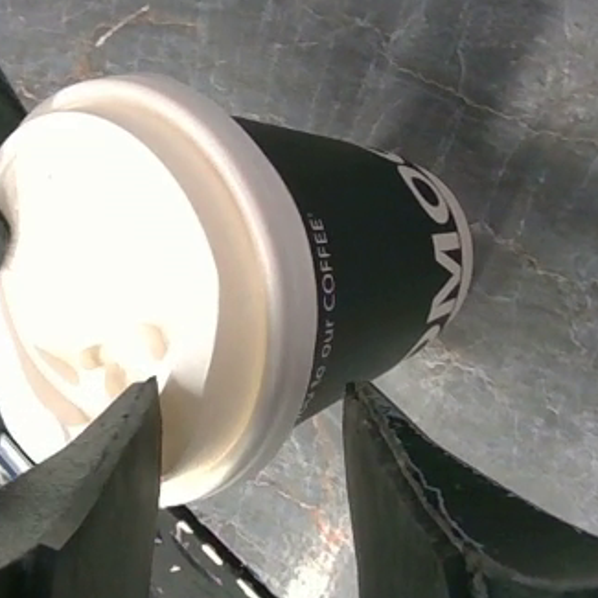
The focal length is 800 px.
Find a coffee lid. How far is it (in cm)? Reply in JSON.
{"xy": [149, 278], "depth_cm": 14.7}
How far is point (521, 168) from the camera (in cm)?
22.1
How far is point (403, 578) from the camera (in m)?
0.084
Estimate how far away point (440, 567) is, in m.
0.068
